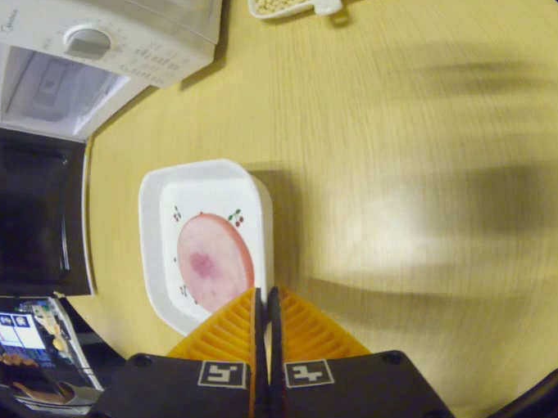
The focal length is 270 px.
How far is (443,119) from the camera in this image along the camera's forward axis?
0.410 feet

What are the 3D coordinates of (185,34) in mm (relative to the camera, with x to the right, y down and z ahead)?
(-82, -179, 178)

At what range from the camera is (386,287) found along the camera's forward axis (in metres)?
0.145

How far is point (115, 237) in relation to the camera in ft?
1.122

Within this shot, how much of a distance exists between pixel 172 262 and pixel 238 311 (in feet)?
0.414

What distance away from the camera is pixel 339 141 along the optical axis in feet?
0.531

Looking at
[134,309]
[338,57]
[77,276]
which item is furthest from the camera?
[77,276]

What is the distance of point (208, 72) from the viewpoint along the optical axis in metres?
0.234

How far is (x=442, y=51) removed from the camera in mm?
118

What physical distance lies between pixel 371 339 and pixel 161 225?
0.687ft

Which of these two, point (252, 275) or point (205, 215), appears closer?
point (252, 275)

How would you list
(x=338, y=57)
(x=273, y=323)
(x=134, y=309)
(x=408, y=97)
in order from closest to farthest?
(x=273, y=323) → (x=408, y=97) → (x=338, y=57) → (x=134, y=309)

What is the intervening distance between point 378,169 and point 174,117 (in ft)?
0.755

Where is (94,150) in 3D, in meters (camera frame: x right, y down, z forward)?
(-0.362, -0.125, 0.413)

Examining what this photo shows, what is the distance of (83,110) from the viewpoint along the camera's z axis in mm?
367

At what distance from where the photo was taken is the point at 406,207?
0.460ft

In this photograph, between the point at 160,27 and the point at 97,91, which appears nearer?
the point at 160,27

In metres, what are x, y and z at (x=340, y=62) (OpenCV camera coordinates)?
(0.047, -0.118, 0.158)

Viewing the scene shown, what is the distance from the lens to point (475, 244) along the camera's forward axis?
11.7cm

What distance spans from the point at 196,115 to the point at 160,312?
0.224m

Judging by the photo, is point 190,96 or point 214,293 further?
point 190,96

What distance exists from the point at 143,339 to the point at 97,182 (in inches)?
12.50

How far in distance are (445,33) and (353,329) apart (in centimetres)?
23.6
